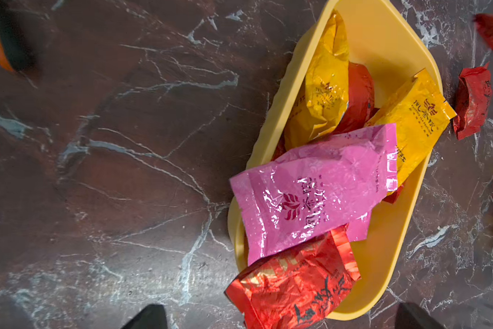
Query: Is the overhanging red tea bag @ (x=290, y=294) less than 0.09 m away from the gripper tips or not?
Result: Yes.
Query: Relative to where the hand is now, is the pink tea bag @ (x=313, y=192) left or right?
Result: Right.
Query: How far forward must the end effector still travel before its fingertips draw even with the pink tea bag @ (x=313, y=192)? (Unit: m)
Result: 0.066 m.
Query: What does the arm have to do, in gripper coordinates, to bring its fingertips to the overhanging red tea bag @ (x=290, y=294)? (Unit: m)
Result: 0.006 m right, then 0.039 m down, then 0.039 m forward.
